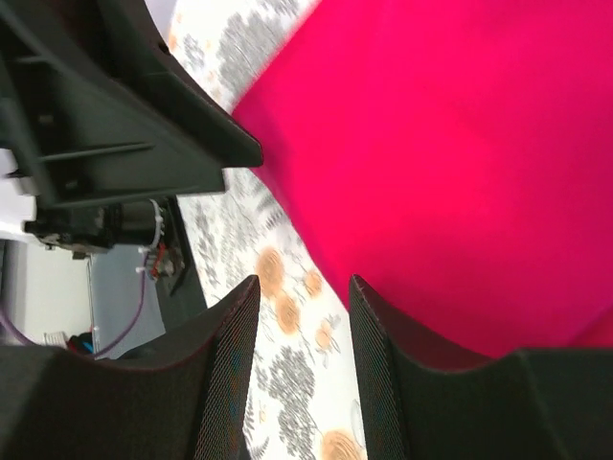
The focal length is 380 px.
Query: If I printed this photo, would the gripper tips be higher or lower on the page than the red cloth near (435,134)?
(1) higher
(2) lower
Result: 2
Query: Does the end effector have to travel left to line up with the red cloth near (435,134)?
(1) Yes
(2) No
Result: 2
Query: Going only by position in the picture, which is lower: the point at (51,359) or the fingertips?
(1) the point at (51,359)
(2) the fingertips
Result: 1
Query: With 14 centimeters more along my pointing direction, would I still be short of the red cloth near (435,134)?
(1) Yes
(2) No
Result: 2
